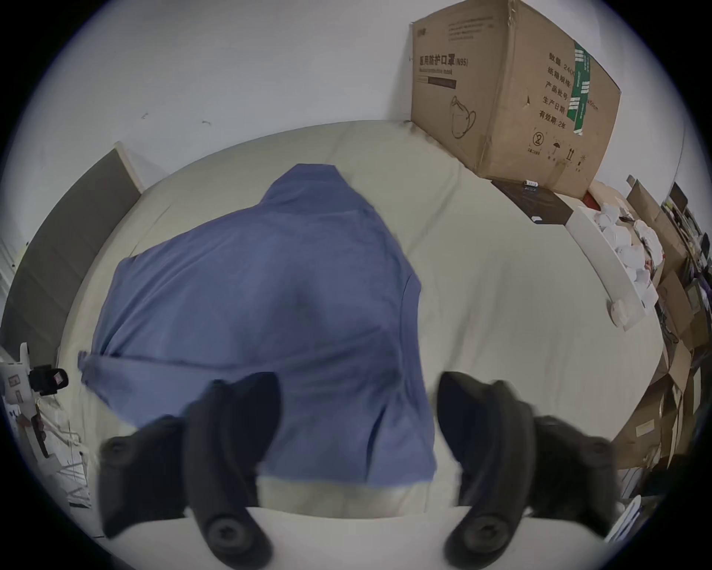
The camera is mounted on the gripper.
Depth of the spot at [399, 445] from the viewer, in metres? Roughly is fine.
0.14
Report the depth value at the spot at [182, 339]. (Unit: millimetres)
210
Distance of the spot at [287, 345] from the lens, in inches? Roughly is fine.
8
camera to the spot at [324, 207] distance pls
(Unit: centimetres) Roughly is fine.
33
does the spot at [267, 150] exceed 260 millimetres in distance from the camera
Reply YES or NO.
YES
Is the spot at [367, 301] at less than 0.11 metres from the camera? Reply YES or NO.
NO
